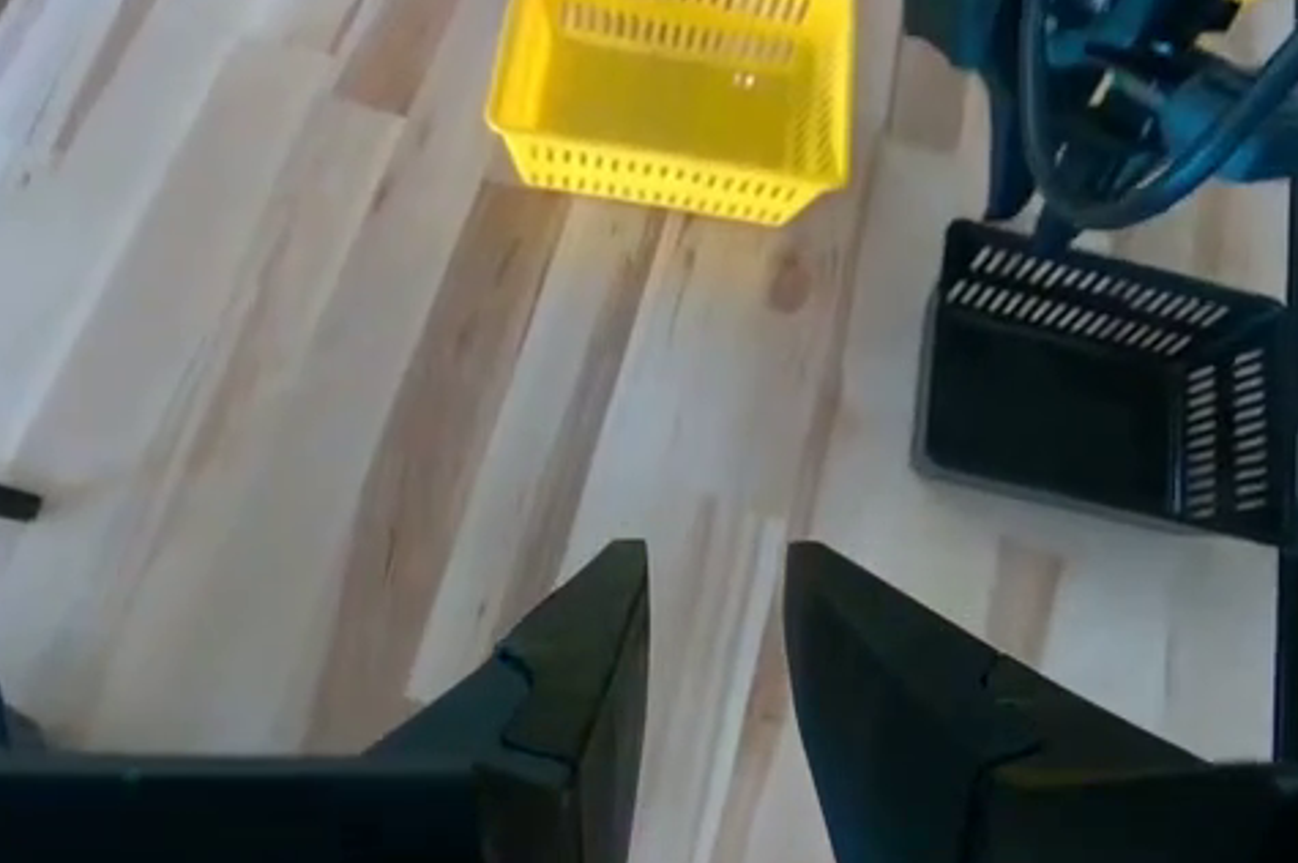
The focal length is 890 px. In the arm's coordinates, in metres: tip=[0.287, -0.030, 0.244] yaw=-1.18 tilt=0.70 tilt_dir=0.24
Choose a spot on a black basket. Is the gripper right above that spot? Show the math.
Black basket: pixel (1110, 400)
Spot straight below the gripper: (603, 697)
Offset right in the picture ≈ 0.241 m
Offset up in the picture ≈ 0.136 m
Picture right, in the arm's axes = (cos(yaw), sin(yaw)) = (cos(-1.18), sin(-1.18)) = (0.381, -0.925)
Picture up, in the arm's axes = (-sin(yaw), cos(yaw)) = (0.925, 0.381)
Move = offset right × picture right + offset up × picture up = 0.241 × (0.381, -0.925) + 0.136 × (0.925, 0.381) = (0.218, -0.171) m
New position = tip + move = (0.287, -0.030) + (0.218, -0.171) = (0.505, -0.201) m
Length of the move = √(0.218² + (-0.171)²) = 0.277 m
Lined up (within 0.02 m)? 0.277 ≥ 0.02, so no
